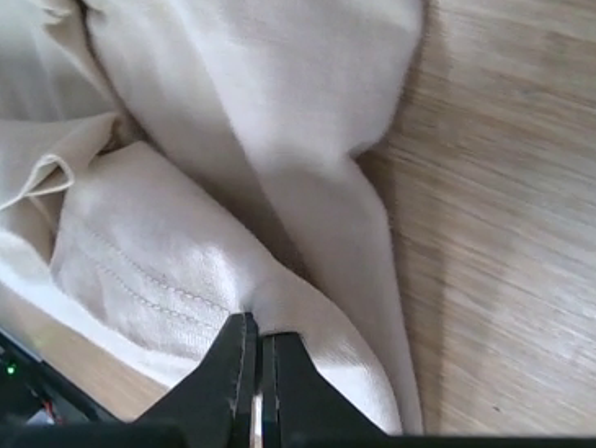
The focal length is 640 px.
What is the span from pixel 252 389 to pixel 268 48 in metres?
0.089

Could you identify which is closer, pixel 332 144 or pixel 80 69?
pixel 332 144

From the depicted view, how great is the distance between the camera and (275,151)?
17.1cm

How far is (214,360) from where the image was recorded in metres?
0.105

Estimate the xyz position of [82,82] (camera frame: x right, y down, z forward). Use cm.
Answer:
(-7.1, -4.6, 20.9)

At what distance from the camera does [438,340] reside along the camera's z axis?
0.658 feet

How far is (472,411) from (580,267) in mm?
81

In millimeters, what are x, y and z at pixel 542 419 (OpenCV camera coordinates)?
(74, 59, 193)

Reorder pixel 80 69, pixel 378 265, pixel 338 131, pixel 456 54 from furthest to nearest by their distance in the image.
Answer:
pixel 80 69, pixel 378 265, pixel 338 131, pixel 456 54

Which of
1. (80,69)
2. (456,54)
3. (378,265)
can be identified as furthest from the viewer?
(80,69)

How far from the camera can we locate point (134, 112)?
20.7 cm

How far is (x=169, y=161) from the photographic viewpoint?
0.210 m

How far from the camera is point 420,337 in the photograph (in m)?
0.206

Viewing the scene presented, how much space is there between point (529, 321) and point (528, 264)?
20 millimetres

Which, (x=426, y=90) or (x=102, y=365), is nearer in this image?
(x=426, y=90)

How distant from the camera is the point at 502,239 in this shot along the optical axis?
0.529 ft

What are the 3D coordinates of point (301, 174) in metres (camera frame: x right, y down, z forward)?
(0.001, -0.013, 0.172)

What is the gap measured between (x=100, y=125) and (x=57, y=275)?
0.166 feet

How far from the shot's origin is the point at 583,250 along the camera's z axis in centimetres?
14.8

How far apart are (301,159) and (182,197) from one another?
0.127 ft

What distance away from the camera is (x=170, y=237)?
176 mm

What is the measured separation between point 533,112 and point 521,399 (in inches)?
3.86
